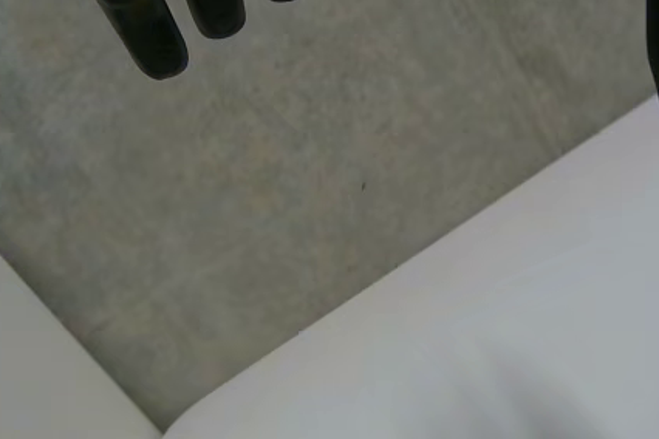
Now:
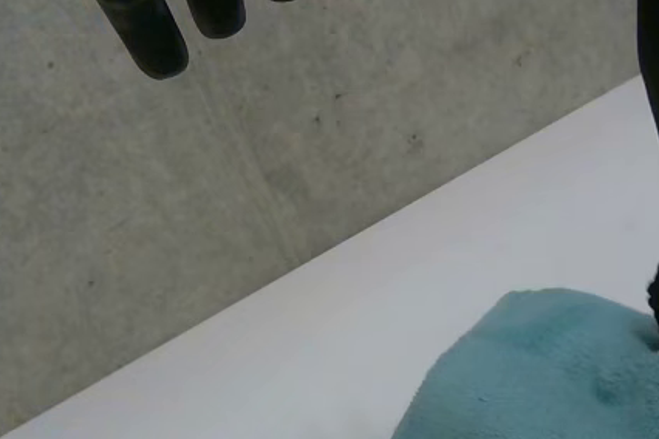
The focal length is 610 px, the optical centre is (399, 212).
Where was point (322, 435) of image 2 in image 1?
[636, 314]
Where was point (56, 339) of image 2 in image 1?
[340, 240]
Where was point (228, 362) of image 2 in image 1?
[506, 252]
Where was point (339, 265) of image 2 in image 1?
[610, 148]
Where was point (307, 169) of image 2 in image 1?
[562, 49]
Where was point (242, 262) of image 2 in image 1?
[502, 156]
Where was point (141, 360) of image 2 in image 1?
[416, 258]
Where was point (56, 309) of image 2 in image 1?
[337, 213]
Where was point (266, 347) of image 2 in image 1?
[545, 234]
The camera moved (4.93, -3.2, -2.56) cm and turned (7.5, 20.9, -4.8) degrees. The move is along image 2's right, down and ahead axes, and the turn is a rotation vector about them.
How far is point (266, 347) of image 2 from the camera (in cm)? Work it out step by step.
In image 1: (545, 234)
Lens distortion: small
With the camera's turn undone = (545, 234) rotated by (-7.5, -20.9, 4.8) degrees = (314, 317)
Parallax in x = 314 - 266 = 48 px
Pixels from centre = 314 - 399 = -85 px
Depth = (focal length * move right - pixels from centre * move ahead) / parallax = (610 * 4.93 - (-85) * (-2.56)) / 48 = (3007.3 - 217.6) / 48 = 2789.7 / 48 = 58.1 cm
